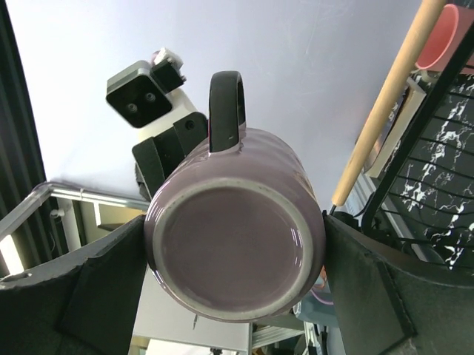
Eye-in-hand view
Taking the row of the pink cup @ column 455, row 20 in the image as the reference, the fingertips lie below it.
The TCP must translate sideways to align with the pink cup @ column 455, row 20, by 0.29 m right.
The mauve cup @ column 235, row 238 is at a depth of 0.13 m.
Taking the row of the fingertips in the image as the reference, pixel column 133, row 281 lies below it.
